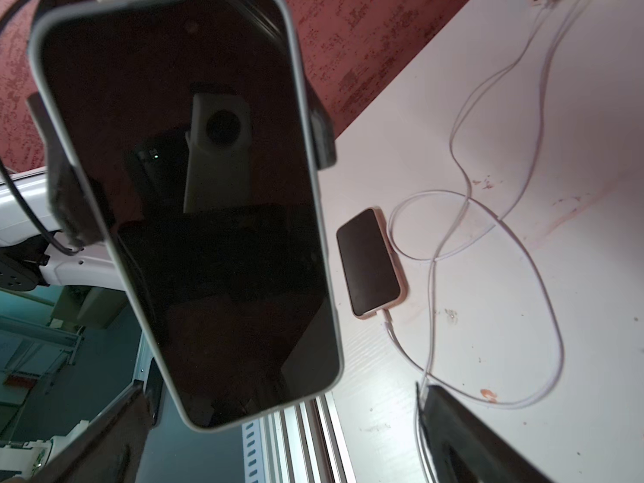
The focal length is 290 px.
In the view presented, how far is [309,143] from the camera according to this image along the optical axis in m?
0.095

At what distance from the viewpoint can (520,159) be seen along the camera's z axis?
1.165ft

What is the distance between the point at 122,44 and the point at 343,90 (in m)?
0.611

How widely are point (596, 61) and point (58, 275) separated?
65.8 centimetres

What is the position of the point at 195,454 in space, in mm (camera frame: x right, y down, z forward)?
(-218, 340, 474)

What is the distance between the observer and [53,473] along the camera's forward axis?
5.4cm

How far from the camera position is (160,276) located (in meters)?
0.098

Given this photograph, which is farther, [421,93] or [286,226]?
[421,93]

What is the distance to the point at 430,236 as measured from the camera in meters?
0.383

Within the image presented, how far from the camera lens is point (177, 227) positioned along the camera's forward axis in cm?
9.5

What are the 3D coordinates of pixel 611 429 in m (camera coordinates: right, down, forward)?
(0.195, 0.120, 0.232)

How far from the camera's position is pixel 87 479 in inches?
2.38

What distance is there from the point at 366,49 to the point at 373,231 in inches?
14.74

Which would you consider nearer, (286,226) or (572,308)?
(286,226)

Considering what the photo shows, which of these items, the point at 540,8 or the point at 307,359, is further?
the point at 540,8

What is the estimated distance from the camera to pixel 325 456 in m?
0.345

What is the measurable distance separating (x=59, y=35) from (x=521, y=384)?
1.139 ft
